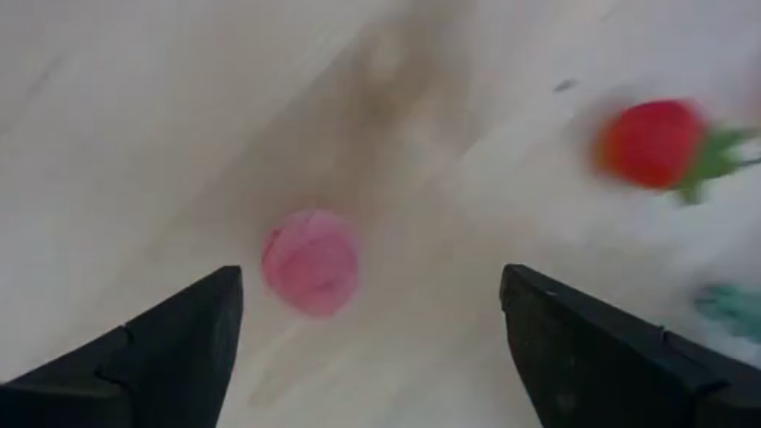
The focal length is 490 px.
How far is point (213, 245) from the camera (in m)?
0.141
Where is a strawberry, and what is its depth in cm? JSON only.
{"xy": [664, 150], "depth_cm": 13.9}
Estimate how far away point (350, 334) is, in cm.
15.5
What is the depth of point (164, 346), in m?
0.068
